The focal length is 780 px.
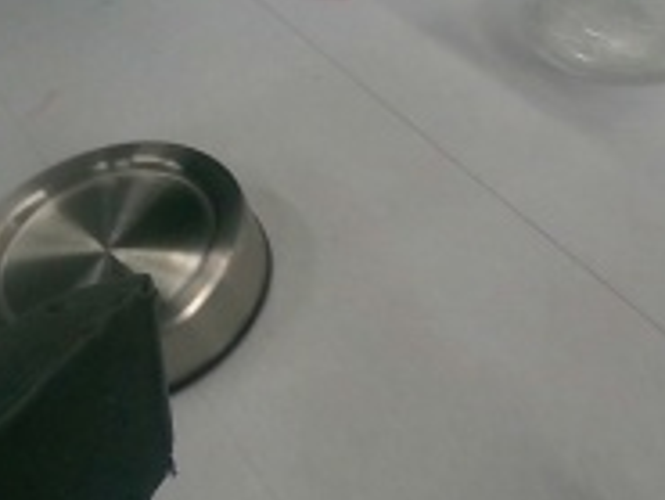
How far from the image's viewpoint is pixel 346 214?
0.22m

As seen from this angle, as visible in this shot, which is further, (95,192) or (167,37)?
(167,37)

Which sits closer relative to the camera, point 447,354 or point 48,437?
point 48,437

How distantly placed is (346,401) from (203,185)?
2.70 inches

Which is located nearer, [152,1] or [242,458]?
[242,458]

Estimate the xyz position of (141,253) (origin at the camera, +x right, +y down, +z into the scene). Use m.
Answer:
(-0.045, 0.001, 0.201)

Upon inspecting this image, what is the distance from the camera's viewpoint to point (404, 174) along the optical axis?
8.81 inches

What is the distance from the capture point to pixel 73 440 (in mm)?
74

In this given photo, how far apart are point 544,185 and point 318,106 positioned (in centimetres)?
7.9

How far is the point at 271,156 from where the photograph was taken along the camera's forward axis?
0.785ft

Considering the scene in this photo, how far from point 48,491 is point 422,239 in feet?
0.48

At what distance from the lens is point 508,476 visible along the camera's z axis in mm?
161

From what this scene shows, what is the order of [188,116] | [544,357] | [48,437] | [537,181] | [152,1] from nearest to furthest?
1. [48,437]
2. [544,357]
3. [537,181]
4. [188,116]
5. [152,1]

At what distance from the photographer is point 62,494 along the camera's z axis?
7.3 centimetres

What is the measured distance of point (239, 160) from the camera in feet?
0.79

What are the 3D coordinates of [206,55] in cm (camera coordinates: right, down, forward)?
(-4.1, -6.6, 27.7)

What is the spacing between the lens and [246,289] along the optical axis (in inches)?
7.82

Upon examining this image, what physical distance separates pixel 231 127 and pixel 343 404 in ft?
0.35

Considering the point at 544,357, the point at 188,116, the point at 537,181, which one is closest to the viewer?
the point at 544,357

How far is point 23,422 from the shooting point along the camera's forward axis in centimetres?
6.9

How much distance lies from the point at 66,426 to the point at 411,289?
13.2 centimetres

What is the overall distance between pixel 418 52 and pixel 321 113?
40 mm

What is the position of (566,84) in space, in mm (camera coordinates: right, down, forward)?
(72, -51, 234)
